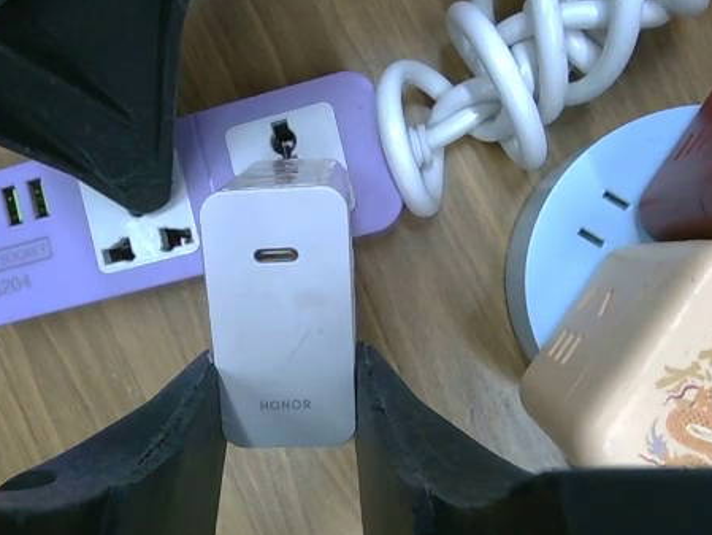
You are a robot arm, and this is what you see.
In the real scene, the spot at pixel x=701, y=380 and the spot at pixel x=554, y=261 are separated by 7 cm, point to point.
Of the two, the spot at pixel x=516, y=72 and the spot at pixel x=105, y=65, the farther is the spot at pixel x=516, y=72.
The nearer to the camera, of the spot at pixel x=554, y=261 and the spot at pixel x=100, y=27, is the spot at pixel x=100, y=27.
In the real scene, the spot at pixel x=419, y=456 and the spot at pixel x=105, y=65 are separated by 11 cm, point to point.
